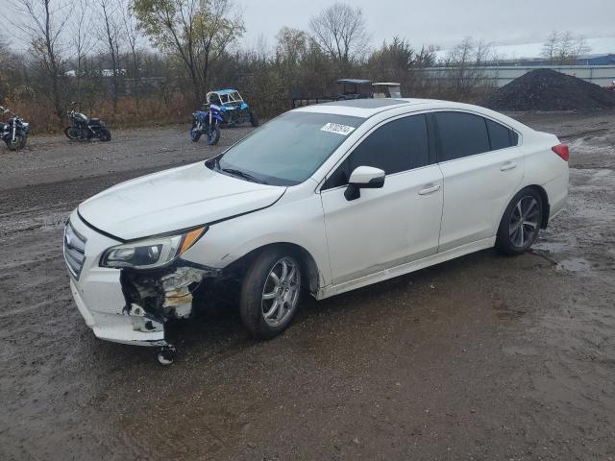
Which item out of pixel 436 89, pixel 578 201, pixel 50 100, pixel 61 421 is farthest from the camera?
pixel 436 89

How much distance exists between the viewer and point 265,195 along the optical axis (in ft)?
12.3

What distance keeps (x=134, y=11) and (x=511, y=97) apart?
1970cm

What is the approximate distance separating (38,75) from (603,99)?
86.3 feet

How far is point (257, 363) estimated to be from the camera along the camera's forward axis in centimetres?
357

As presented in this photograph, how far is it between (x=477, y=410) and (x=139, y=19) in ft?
91.7

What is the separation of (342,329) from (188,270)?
1326 millimetres

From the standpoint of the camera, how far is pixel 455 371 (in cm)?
345

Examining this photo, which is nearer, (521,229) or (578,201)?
(521,229)

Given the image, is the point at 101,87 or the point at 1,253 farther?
the point at 101,87

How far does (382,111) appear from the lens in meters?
4.48

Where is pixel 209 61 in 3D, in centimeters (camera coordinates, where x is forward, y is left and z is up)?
(2791, 521, 901)

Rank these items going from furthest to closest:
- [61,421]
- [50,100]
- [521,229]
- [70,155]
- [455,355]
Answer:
[50,100]
[70,155]
[521,229]
[455,355]
[61,421]

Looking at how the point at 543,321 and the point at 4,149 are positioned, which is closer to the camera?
the point at 543,321

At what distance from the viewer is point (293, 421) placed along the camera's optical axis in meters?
2.99

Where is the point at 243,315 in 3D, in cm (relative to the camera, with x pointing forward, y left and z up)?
(365, 45, -59)

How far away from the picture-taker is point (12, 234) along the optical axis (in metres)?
6.67

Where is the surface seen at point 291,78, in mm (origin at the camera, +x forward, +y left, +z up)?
(29688, 901, 8654)

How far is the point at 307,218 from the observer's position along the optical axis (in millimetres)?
3793

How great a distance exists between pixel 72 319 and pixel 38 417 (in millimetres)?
1283

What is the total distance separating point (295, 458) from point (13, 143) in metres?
15.2

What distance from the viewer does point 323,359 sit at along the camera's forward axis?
11.9 feet

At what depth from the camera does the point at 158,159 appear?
1316 centimetres
